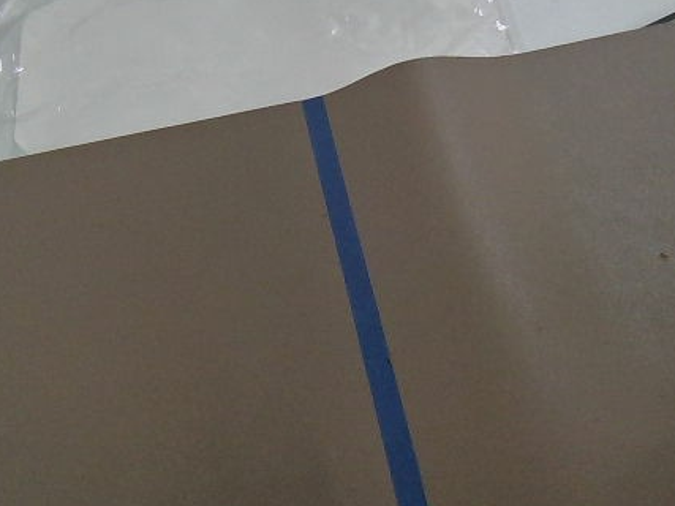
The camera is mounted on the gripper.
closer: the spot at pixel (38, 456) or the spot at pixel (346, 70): The spot at pixel (38, 456).
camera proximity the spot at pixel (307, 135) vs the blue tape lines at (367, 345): The blue tape lines at (367, 345).
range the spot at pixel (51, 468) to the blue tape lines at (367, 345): 12.2 centimetres.
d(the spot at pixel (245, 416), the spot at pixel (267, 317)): 3.9 centimetres.
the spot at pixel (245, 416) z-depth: 27.4 centimetres.
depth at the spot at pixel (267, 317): 29.1 centimetres.
